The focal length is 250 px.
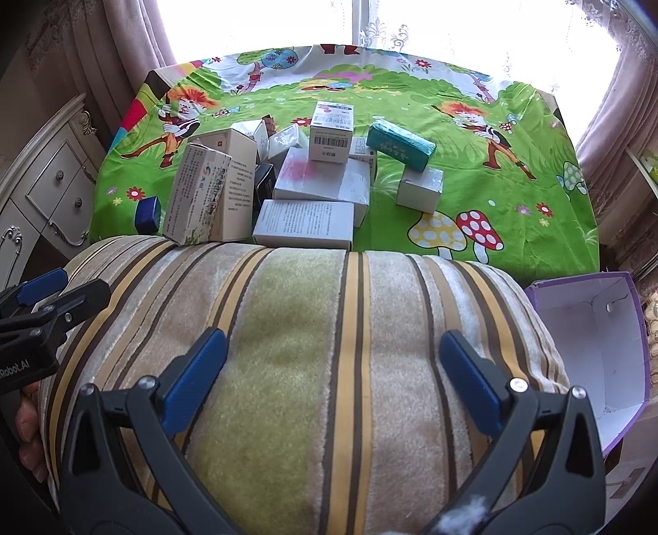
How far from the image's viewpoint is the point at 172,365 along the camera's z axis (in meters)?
0.072

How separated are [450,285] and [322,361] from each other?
8.7 cm

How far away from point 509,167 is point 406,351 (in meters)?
0.380

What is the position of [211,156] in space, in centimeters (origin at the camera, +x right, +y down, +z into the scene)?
(-8.7, -7.2, 15.7)

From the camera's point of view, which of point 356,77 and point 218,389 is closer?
point 218,389

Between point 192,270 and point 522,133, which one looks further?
point 522,133

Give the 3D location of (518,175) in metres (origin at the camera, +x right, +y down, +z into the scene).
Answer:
(0.294, -0.128, 0.307)

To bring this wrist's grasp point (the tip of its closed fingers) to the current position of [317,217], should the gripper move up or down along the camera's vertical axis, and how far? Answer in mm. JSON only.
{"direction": "up", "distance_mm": 70}

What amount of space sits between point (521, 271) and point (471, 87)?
1.761 ft

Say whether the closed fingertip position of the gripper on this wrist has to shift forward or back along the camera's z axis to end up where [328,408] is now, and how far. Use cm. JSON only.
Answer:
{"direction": "back", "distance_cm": 4.8}

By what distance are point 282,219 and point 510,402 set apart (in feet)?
0.663

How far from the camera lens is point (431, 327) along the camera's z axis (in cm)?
11.0

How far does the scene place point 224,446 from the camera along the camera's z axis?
0.214ft

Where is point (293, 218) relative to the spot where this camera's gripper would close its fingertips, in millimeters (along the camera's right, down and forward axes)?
(-35, -68, 84)

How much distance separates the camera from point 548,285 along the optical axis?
0.667ft

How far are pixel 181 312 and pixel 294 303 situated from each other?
0.209 ft

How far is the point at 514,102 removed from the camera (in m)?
0.386

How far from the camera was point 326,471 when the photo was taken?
0.061 m

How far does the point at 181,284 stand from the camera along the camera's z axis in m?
0.133

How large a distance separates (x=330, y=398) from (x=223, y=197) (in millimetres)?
168

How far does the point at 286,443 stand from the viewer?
6.9cm

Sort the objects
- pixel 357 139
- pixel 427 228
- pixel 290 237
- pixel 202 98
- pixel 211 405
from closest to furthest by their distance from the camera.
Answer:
pixel 211 405 → pixel 290 237 → pixel 427 228 → pixel 357 139 → pixel 202 98

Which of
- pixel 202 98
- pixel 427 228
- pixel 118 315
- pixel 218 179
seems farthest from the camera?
pixel 202 98

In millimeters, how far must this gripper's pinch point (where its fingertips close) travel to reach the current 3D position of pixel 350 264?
40

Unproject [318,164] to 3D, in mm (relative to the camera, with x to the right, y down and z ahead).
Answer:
(-14, -91, 242)

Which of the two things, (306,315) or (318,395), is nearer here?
(318,395)

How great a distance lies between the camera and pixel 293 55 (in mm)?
520
